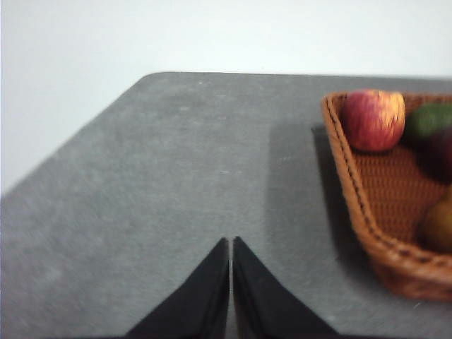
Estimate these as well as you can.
Question: Euclidean distance, fingertips → the brown fruit near (438, 224) in centimeters? Just the number.
Answer: 20.1

Question: How far across, left or right, is the wicker basket near (353, 190) from the jaws in centimeters? Just the number. Use signs: + is right.
Answer: 9.2

Question: Measure how far the green fruit near (431, 118) is from the gripper's fingertips. I need it in centimeters. Just the number.
Answer: 34.2

Question: Euclidean distance, fingertips → the streaked apple near (372, 118) in centimeters? Just the number.
Answer: 29.1

